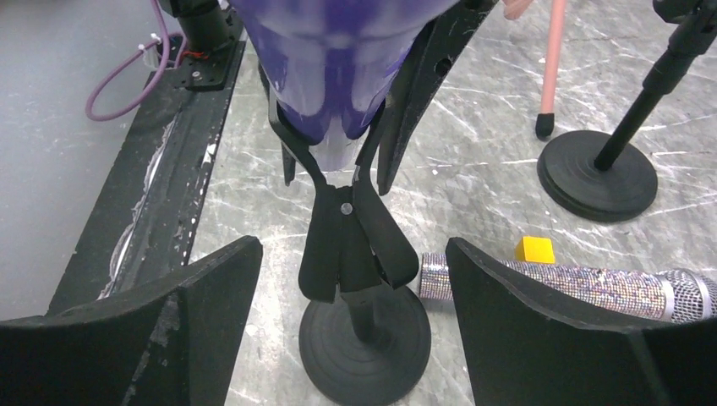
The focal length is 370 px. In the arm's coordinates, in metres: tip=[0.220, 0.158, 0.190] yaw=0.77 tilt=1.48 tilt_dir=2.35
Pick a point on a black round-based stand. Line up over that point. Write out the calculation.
Black round-based stand: at (364, 371)
Going straight down, the gripper lands at: (351, 247)
Offset right in the image ≈ -0.004 m
Offset up in the image ≈ -0.014 m
Image right, in the arm's axes = (cos(yaw), sin(yaw)) = (cos(0.77), sin(0.77)) = (0.718, 0.696)
Image up, in the arm's axes = (-sin(yaw), cos(yaw)) = (-0.696, 0.718)
Move = offset right × image right + offset up × image up = -0.004 × (0.718, 0.696) + (-0.014) × (-0.696, 0.718) = (0.007, -0.013) m
Goal = tip + move = (0.220, 0.158) + (0.007, -0.013) = (0.227, 0.145) m
Length of the move = √(0.007² + (-0.013)²) = 0.015 m
Lined up to begin with (within 0.02 m)? 0.015 < 0.02, so yes
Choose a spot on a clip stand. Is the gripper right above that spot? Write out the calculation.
Clip stand: at (364, 333)
Going straight down, the gripper lands at: (351, 247)
Offset right in the image ≈ -0.004 m
Offset up in the image ≈ 0.012 m (measured in the arm's xy plane; from this camera angle, the point appears below the landing spot)
Image right, in the arm's axes = (cos(yaw), sin(yaw)) = (cos(0.77), sin(0.77)) = (0.718, 0.696)
Image up, in the arm's axes = (-sin(yaw), cos(yaw)) = (-0.696, 0.718)
Move = offset right × image right + offset up × image up = -0.004 × (0.718, 0.696) + 0.012 × (-0.696, 0.718) = (-0.011, 0.006) m
Goal = tip + move = (0.220, 0.158) + (-0.011, 0.006) = (0.209, 0.164) m
Length of the move = √((-0.011)² + 0.006²) = 0.013 m
Lined up (within 0.02 m)? 0.013 < 0.02, so yes
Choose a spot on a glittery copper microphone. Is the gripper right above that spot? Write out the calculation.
Glittery copper microphone: at (668, 295)
Going straight down, the gripper lands at: (351, 247)
Offset right in the image ≈ 0.229 m
Offset up in the image ≈ 0.030 m (measured in the arm's xy plane; from this camera angle, the point appears below the landing spot)
Image right, in the arm's axes = (cos(yaw), sin(yaw)) = (cos(0.77), sin(0.77)) = (0.718, 0.696)
Image up, in the arm's axes = (-sin(yaw), cos(yaw)) = (-0.696, 0.718)
Move = offset right × image right + offset up × image up = 0.229 × (0.718, 0.696) + 0.030 × (-0.696, 0.718) = (0.144, 0.181) m
Goal = tip + move = (0.220, 0.158) + (0.144, 0.181) = (0.364, 0.339) m
Length of the move = √(0.144² + 0.181²) = 0.231 m
Lined up (within 0.02 m)? 0.231 ≥ 0.02, so no
